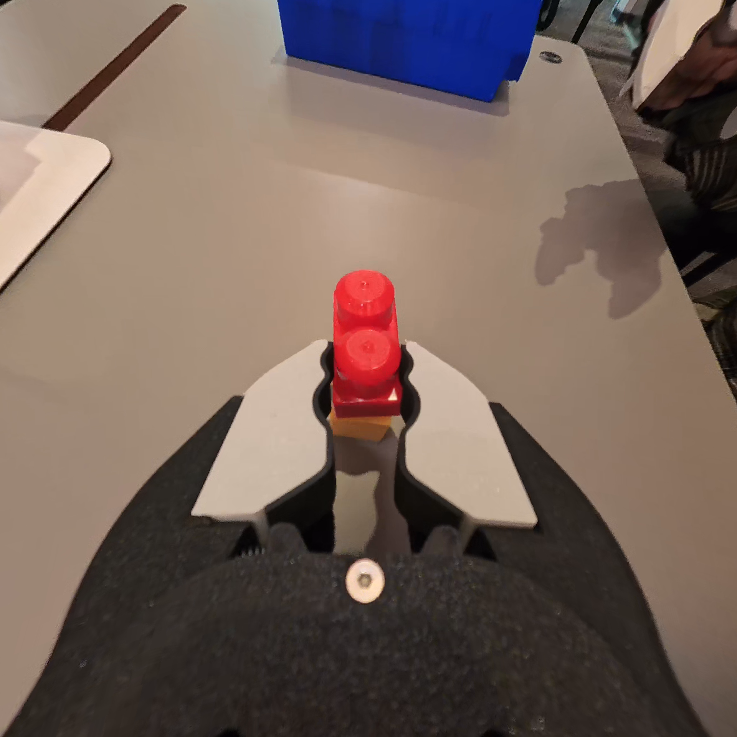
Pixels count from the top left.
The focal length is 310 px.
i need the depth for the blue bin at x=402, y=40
Approximately 34.9cm
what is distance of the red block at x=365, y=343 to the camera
Approximately 12.2cm
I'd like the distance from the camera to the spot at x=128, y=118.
Approximately 29.8cm
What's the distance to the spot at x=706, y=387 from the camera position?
Approximately 23.5cm
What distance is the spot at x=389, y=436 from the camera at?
Approximately 19.2cm
